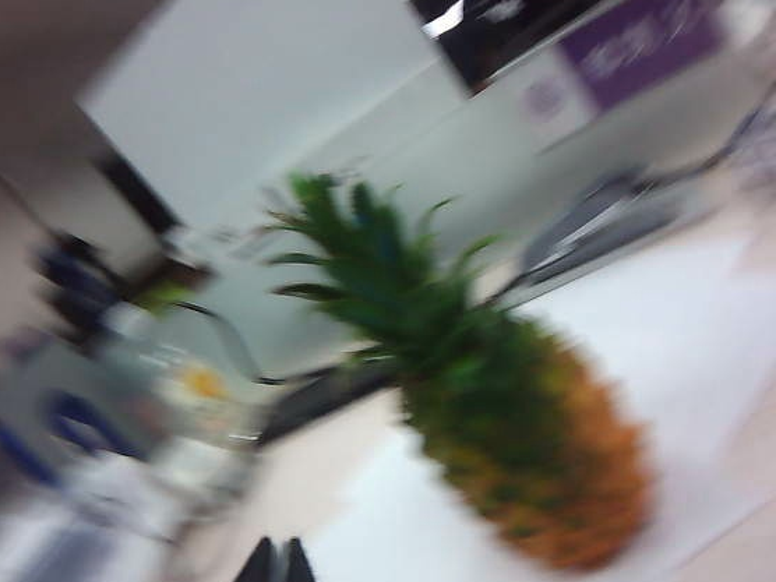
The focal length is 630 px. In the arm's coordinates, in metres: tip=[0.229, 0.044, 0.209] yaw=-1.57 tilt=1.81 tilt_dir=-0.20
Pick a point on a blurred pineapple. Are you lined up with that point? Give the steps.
Blurred pineapple: pixel (504, 420)
Where the gripper would land if lowered vertically: below the picture
Offset right in the picture ≈ 0.025 m
Offset up in the picture ≈ 0.166 m
Picture right, in the arm's axes = (cos(yaw), sin(yaw)) = (cos(-1.57), sin(-1.57)) = (0.001, -1.000)
Picture up, in the arm's axes = (-sin(yaw), cos(yaw)) = (1.000, 0.001)
Move = offset right × picture right + offset up × picture up = 0.025 × (0.001, -1.000) + 0.166 × (1.000, 0.001) = (0.166, -0.025) m
New position = tip + move = (0.229, 0.044) + (0.166, -0.025) = (0.395, 0.019) m
Length of the move = √(0.166² + (-0.025)²) = 0.168 m
Lined up (within 0.02 m)? 0.168 ≥ 0.02, so no
